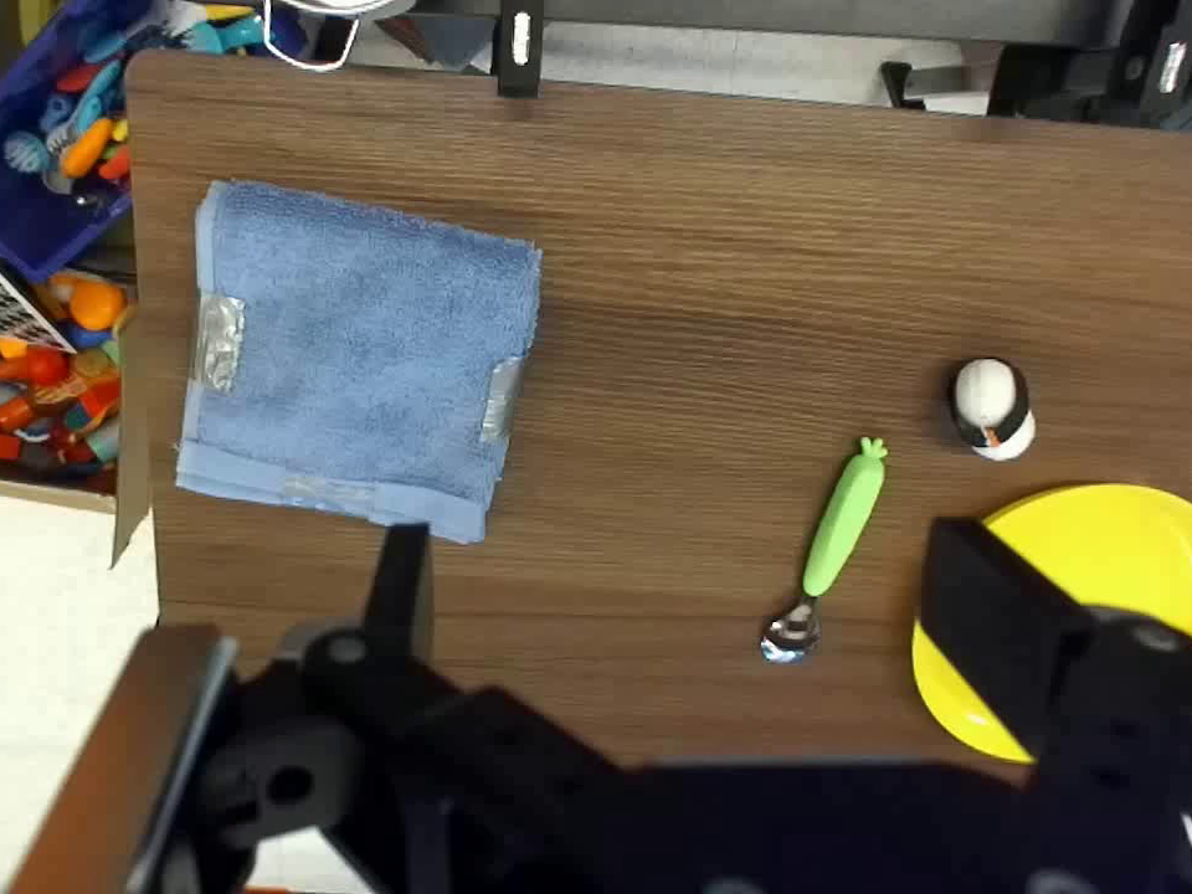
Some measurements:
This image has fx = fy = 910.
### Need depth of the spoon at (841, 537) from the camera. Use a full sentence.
Seen from the camera, the spoon at (841, 537) lies at a depth of 51.1 centimetres.

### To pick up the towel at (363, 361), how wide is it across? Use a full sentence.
The breadth of the towel at (363, 361) is about 17.1 centimetres.

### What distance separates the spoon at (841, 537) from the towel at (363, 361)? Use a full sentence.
A string stretched from the spoon at (841, 537) to the towel at (363, 361) would measure 28.1 centimetres.

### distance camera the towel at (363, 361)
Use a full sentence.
The towel at (363, 361) has a depth from the camera of 48.0 centimetres.

